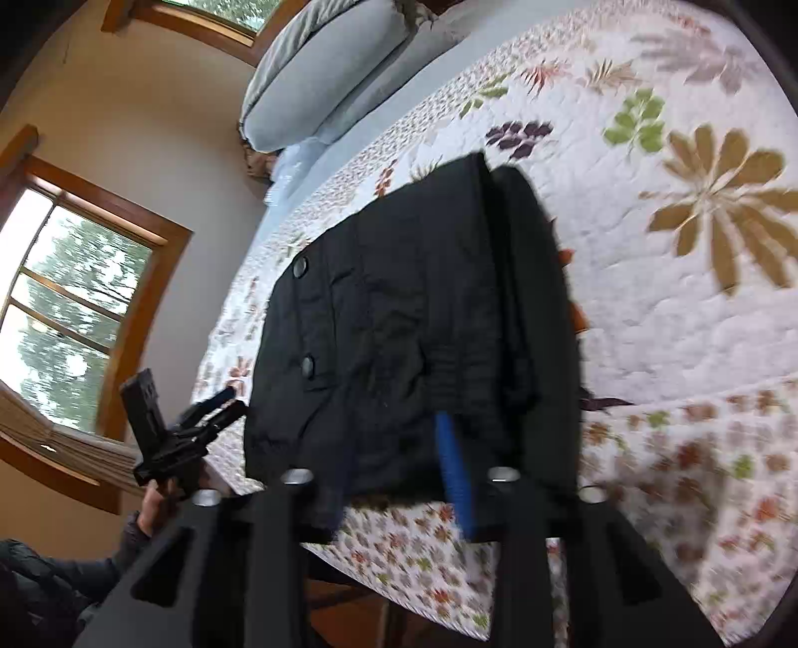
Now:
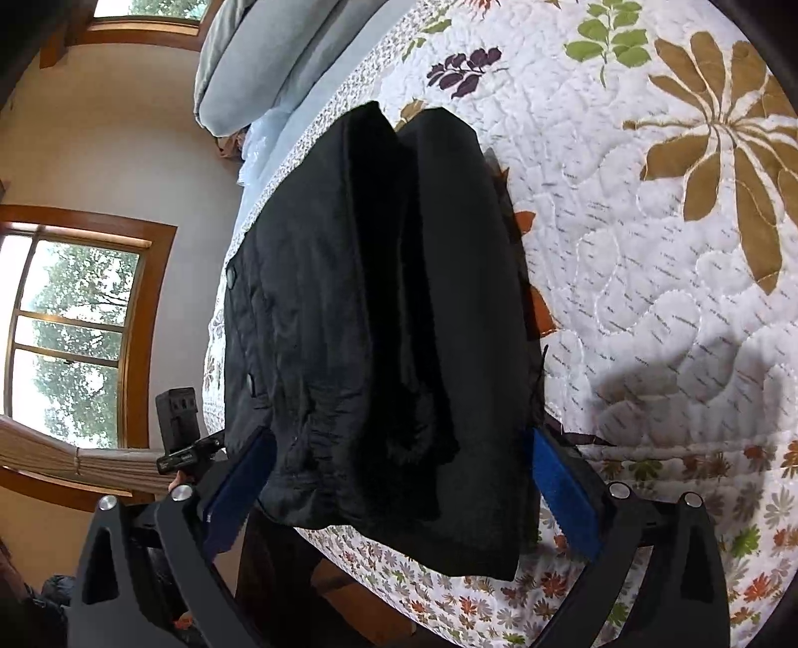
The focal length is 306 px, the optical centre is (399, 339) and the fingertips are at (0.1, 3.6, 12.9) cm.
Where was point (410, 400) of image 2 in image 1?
[513, 361]
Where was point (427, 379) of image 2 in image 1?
[524, 348]
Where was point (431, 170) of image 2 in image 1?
[514, 208]
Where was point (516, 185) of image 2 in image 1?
[561, 230]
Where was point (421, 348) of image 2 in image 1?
[519, 327]
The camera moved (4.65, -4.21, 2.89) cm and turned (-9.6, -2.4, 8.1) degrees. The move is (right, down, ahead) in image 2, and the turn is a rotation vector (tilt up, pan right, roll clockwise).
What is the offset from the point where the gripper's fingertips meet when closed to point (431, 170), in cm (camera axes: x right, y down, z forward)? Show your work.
In image 1: (514, 208)
Lens distortion: too large to triangulate
Depth by eye ~ 11.0 cm
Right of the camera ~ 1.3 cm
Down from the camera ~ -6.8 cm
Offset = (right, down, depth) - fingertips = (1.3, -6.8, 11.0) - (0.1, 3.6, 12.9) = (1.2, -10.4, -1.9) cm
Would the fingertips close on that exact spot? no
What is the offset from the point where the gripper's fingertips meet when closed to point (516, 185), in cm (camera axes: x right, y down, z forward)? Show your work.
In image 1: (561, 230)
Lens distortion: too large to triangulate
Depth by eye ~ 12.9 cm
Right of the camera ~ 5.8 cm
Down from the camera ~ -7.6 cm
Offset = (right, down, depth) - fingertips = (5.8, -7.6, 12.9) - (0.1, 3.6, 12.9) = (5.7, -11.2, 0.0) cm
Would the fingertips close on that exact spot? no
